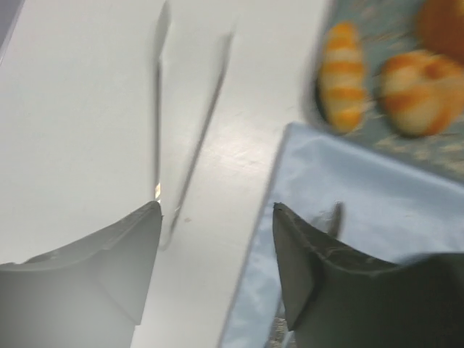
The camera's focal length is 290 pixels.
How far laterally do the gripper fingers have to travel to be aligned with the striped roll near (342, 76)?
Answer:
right: 12.9 cm
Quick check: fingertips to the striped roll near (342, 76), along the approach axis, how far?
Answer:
approximately 19.6 cm
